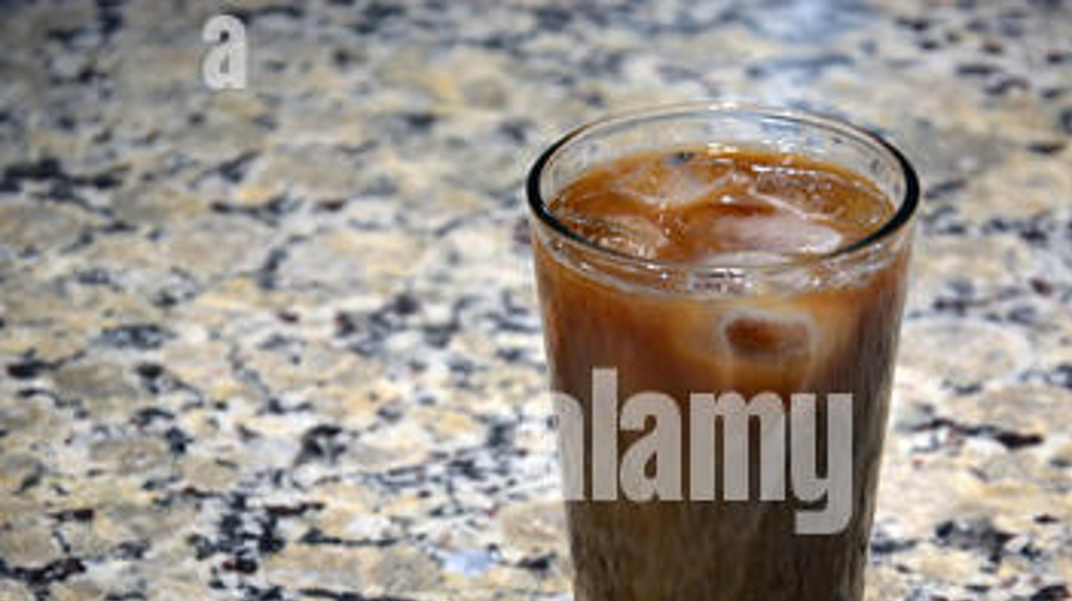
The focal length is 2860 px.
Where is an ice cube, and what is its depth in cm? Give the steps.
Location: (777, 233)
Edges: (716, 230), (844, 236)
Span in pixels = √((844 - 716)² + (236 - 230)²) = 128 px
True span ≈ 2.9 cm
Distance = focal length · true span / span in pixels = 2860 · 2.9 / 128 = 64.8 cm
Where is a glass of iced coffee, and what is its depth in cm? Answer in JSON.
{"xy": [719, 422], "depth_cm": 62.9}
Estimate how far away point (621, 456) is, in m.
0.646
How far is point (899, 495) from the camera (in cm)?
80.3
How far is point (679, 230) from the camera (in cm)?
64.6
